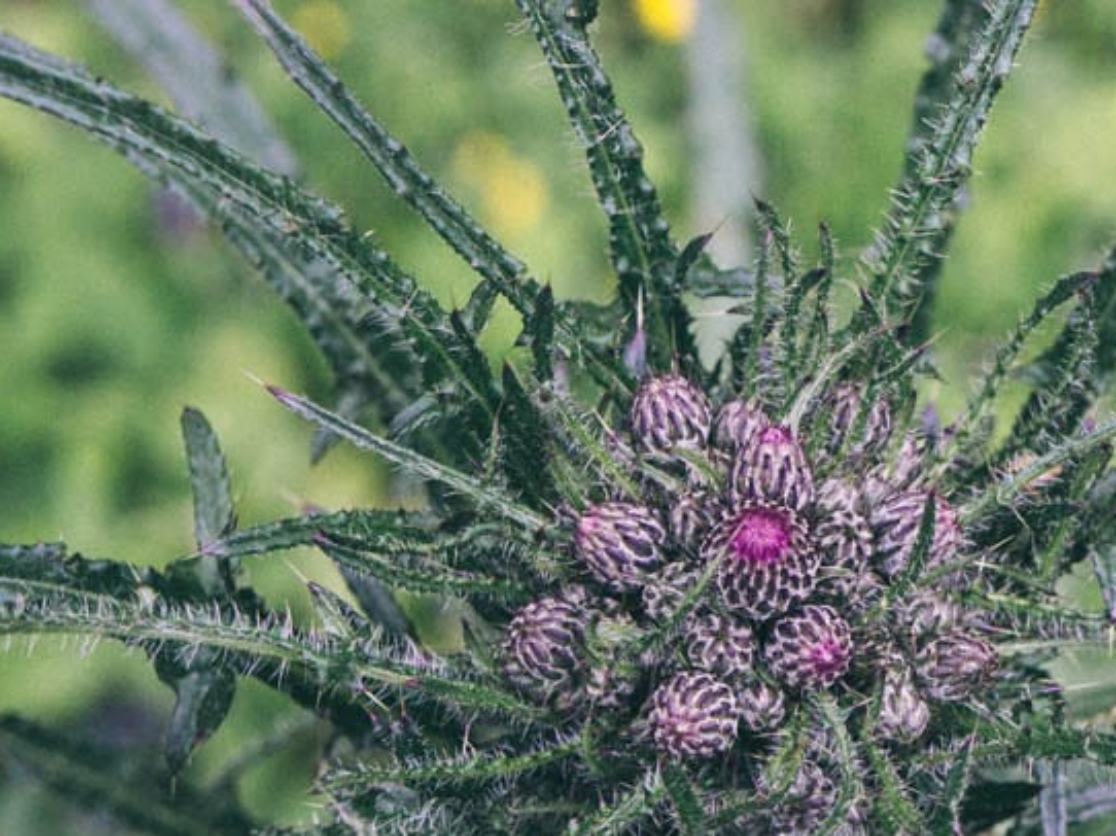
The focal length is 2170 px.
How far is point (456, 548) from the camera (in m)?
0.267
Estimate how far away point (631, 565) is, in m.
0.265
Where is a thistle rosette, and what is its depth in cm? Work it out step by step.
Position in the image: (762, 602)
Edge pixels: (528, 602), (989, 614)
Size in pixels = √((989 - 528)² + (614 - 602)²) = 461 px
Real size ≈ 5.6 cm
Distance from the camera = focal length · real size / size in pixels = 2170 · 5.6 / 461 = 26.4 cm
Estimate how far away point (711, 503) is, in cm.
26.8
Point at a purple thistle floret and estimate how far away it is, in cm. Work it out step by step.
Position in the image: (764, 561)
Edge pixels: (758, 620), (771, 505)
Size in pixels = √((771 - 758)² + (620 - 505)²) = 116 px
Real size ≈ 1.4 cm
Distance from the camera = focal length · real size / size in pixels = 2170 · 1.4 / 116 = 26.2 cm
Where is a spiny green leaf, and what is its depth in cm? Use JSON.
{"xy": [264, 651], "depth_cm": 25.1}
